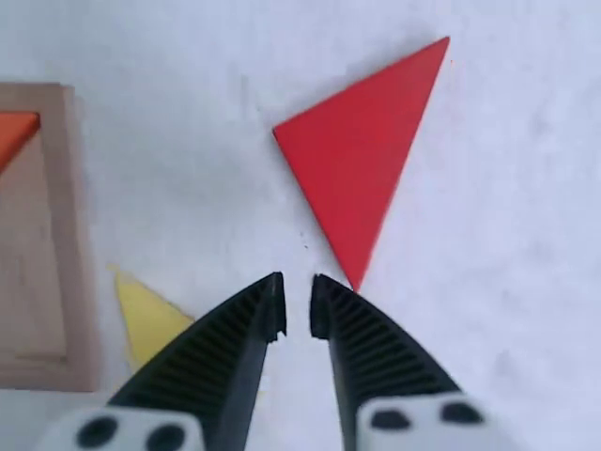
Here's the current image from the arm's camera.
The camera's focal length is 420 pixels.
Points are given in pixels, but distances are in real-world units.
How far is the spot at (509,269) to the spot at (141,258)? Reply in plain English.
I'd say 0.149 metres.
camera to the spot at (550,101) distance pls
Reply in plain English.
Close to 0.156 metres.
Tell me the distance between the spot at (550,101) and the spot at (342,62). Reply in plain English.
It's about 0.078 metres.
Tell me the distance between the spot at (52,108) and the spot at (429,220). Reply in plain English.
Around 0.150 metres.
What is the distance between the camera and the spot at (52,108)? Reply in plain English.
Maybe 0.160 metres.
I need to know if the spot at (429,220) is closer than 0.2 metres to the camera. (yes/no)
Yes
